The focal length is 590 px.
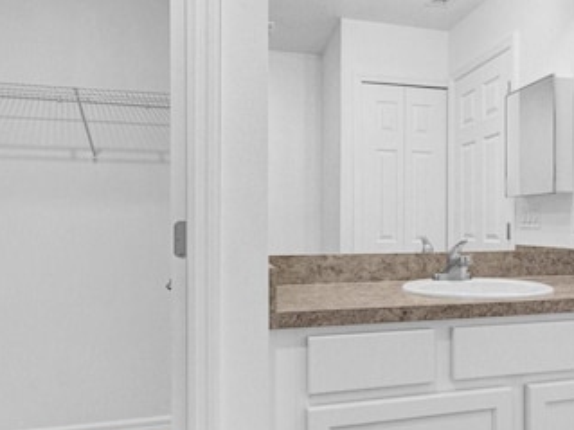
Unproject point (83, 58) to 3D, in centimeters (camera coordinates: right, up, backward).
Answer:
(-100, 79, -320)

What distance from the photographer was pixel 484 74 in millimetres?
2127

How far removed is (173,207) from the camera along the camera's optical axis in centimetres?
140

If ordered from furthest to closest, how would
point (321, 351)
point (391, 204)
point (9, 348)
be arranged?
point (9, 348)
point (391, 204)
point (321, 351)

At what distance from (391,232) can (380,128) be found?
378mm

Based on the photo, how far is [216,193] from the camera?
1287mm

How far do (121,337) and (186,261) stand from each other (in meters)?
2.06

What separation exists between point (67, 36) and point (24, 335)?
1.50 m

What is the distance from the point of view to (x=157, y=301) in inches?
128

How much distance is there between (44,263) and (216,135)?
218 cm

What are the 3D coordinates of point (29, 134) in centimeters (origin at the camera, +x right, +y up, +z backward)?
(-124, 40, -315)

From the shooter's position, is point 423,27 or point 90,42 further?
point 90,42

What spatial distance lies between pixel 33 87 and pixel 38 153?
12.7 inches

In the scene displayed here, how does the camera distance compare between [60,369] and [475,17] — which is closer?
[475,17]

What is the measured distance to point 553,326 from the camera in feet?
4.89

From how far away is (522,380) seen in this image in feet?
4.86

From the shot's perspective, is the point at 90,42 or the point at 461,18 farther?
the point at 90,42

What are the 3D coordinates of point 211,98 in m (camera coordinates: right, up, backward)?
(-0.15, 0.25, -1.29)

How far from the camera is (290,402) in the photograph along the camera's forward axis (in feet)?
4.52

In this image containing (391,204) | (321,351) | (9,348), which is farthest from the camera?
(9,348)

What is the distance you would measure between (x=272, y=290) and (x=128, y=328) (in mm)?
2045

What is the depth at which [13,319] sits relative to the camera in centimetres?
313

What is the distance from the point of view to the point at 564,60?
2168 mm
